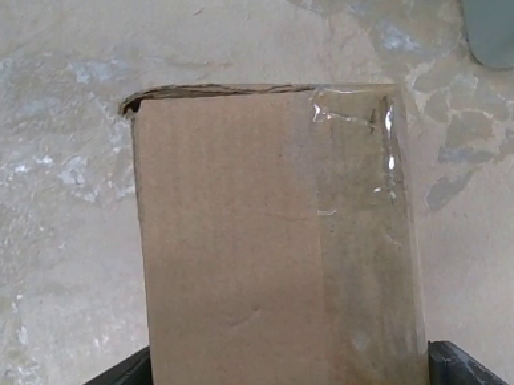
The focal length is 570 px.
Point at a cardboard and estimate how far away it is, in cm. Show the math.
Position in the image: (288, 348)
Opposite edges: (152, 342), (419, 317)
Size in the image = √((419 - 152)² + (342 - 317)²) = 268 px
True size ≈ 5.8 cm
Distance from the camera = focal length × true size / size in the image = 570 × 5.8 / 268 = 12.3 cm
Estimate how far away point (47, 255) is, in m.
0.288
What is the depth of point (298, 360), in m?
0.122
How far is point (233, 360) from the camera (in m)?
0.121
